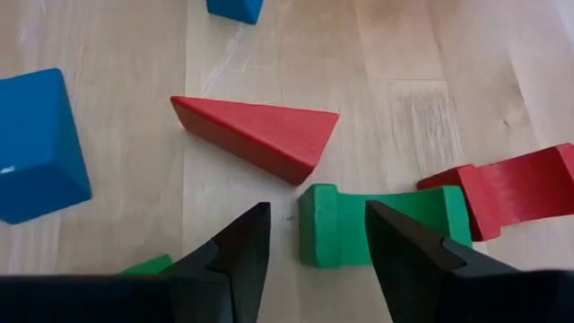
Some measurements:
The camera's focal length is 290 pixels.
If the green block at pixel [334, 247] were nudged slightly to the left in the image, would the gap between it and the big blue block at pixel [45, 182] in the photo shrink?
Yes.
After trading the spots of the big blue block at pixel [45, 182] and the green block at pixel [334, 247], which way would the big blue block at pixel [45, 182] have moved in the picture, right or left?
Right.
